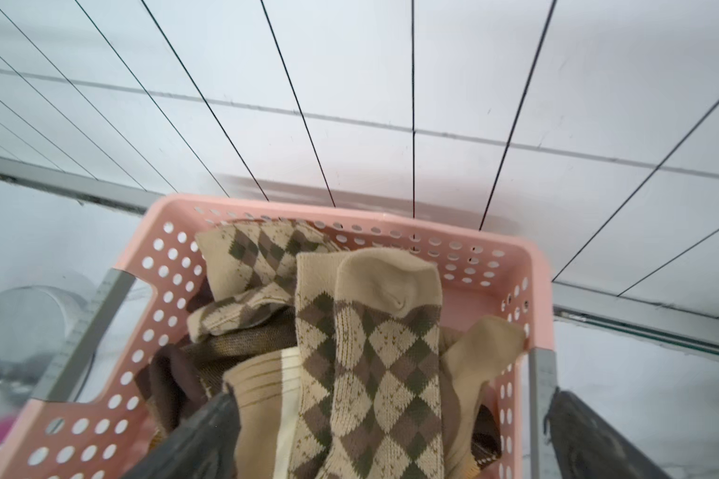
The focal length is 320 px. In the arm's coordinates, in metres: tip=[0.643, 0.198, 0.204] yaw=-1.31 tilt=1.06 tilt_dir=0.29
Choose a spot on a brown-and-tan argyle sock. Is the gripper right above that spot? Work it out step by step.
Brown-and-tan argyle sock: at (382, 469)
Going straight down, the gripper lands at: (399, 434)
Offset right in the image ≈ -0.009 m
Offset up in the image ≈ -0.015 m
Image right, in the arm's axes = (cos(yaw), sin(yaw)) = (cos(-1.31), sin(-1.31)) = (0.258, -0.966)
Image up, in the arm's axes = (-sin(yaw), cos(yaw)) = (0.966, 0.258)
Move = offset right × image right + offset up × image up = -0.009 × (0.258, -0.966) + (-0.015) × (0.966, 0.258) = (-0.017, 0.005) m
Goal = tip + move = (0.643, 0.198) + (-0.017, 0.005) = (0.626, 0.203) m
Distance to move = √((-0.017)² + 0.005²) = 0.018 m
Lined up (within 0.02 m)? 0.018 < 0.02, so yes
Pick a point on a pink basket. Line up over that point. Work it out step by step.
Pink basket: at (72, 446)
Going straight down, the gripper lands at: (399, 434)
Offset right in the image ≈ -0.213 m
Offset up in the image ≈ -0.006 m
Image right, in the arm's axes = (cos(yaw), sin(yaw)) = (cos(-1.31), sin(-1.31)) = (0.258, -0.966)
Image up, in the arm's axes = (-sin(yaw), cos(yaw)) = (0.966, 0.258)
Move = offset right × image right + offset up × image up = -0.213 × (0.258, -0.966) + (-0.006) × (0.966, 0.258) = (-0.061, 0.204) m
Goal = tip + move = (0.643, 0.198) + (-0.061, 0.204) = (0.582, 0.402) m
Distance to move = √((-0.061)² + 0.204²) = 0.213 m
Lined up before moving (within 0.02 m)? 0.213 ≥ 0.02, so no
